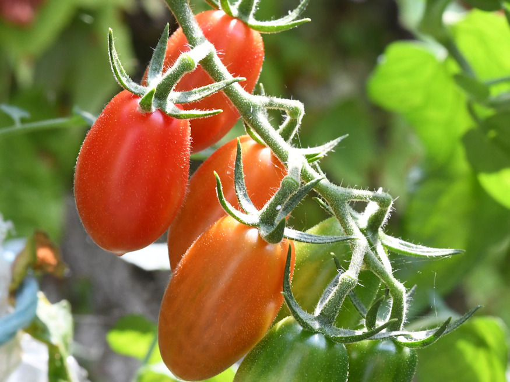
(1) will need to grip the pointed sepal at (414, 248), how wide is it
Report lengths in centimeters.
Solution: 0.3 cm.
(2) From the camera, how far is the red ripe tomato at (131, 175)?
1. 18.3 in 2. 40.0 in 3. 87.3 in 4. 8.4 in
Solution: 4
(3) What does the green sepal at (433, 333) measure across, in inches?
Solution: 0.1 in.
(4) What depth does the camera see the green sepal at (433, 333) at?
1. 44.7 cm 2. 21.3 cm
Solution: 2
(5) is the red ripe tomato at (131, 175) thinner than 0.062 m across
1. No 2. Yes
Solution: 2
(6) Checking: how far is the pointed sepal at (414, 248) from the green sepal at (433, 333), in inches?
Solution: 0.9 in.
